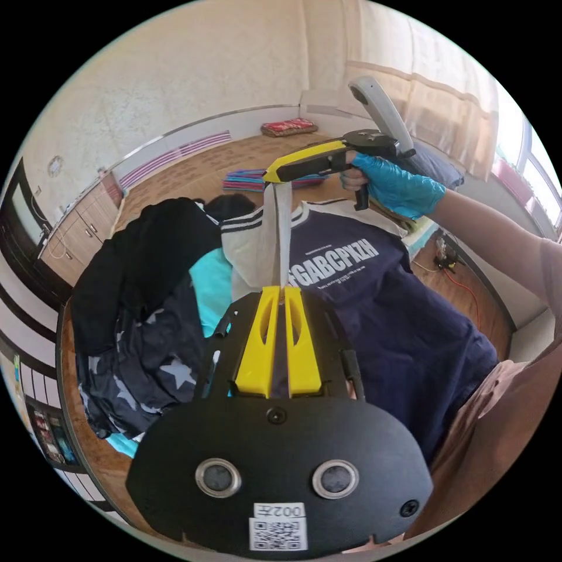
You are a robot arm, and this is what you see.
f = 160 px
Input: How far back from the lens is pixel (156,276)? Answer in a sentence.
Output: Seen from the camera, pixel (156,276) lies at a depth of 13.3 inches.
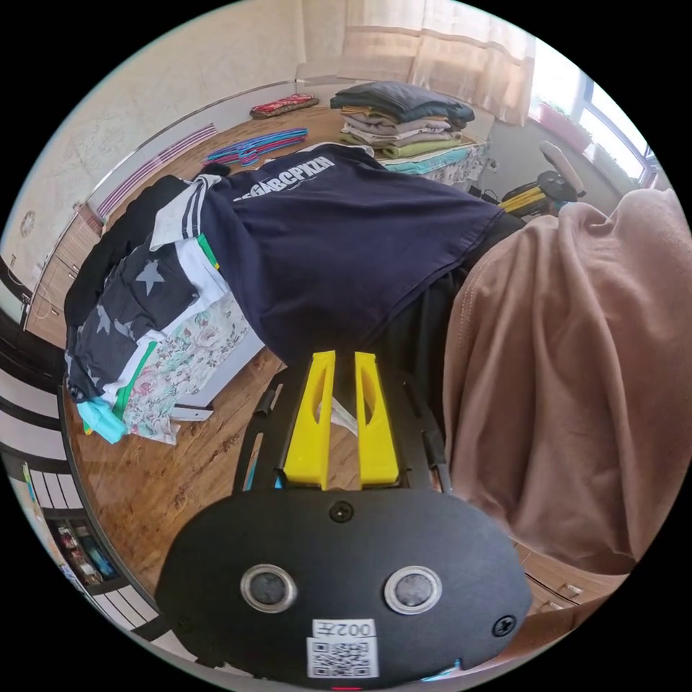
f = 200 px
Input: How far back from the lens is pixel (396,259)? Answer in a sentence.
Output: Seen from the camera, pixel (396,259) lies at a depth of 9.1 inches.
